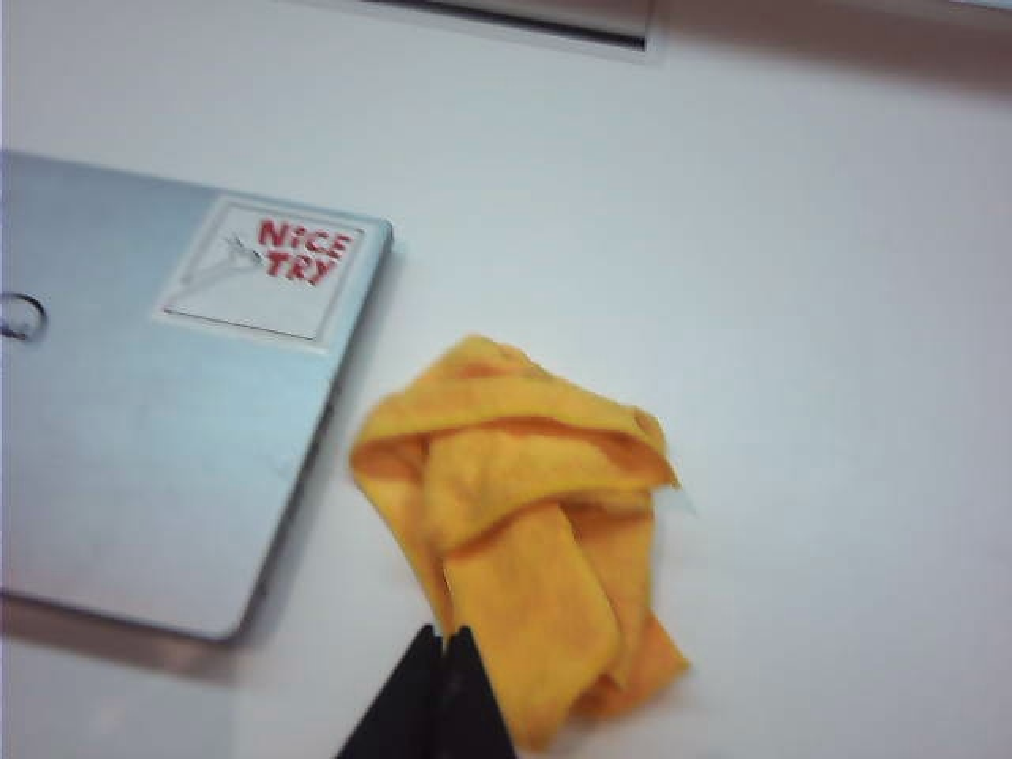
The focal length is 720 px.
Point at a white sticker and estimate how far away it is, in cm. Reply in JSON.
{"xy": [261, 272], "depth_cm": 37.6}
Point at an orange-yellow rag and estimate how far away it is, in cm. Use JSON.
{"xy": [511, 478], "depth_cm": 30.1}
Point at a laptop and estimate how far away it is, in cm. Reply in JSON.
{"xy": [181, 317], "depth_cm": 35.7}
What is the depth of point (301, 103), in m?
0.479
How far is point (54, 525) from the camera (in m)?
0.298
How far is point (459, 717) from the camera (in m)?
0.082
